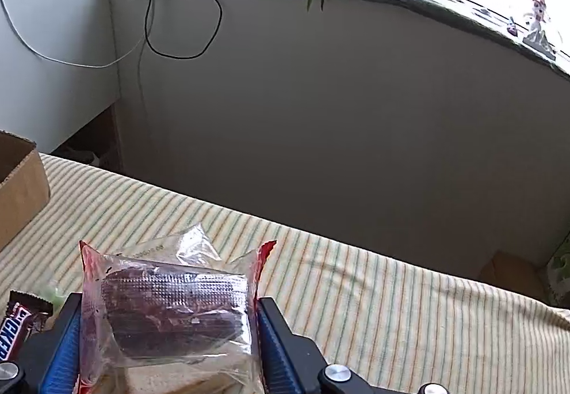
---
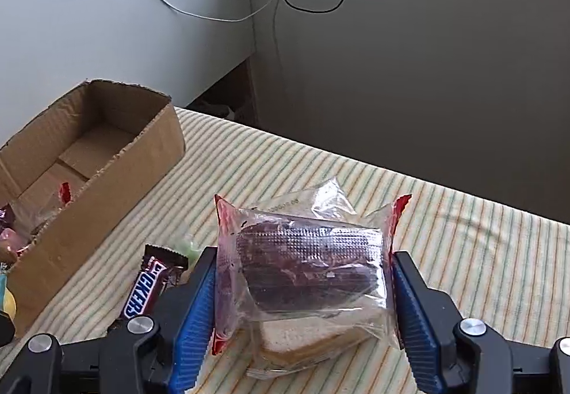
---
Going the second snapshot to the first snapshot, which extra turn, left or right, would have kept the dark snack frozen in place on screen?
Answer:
Left
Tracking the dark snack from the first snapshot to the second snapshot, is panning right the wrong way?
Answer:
No
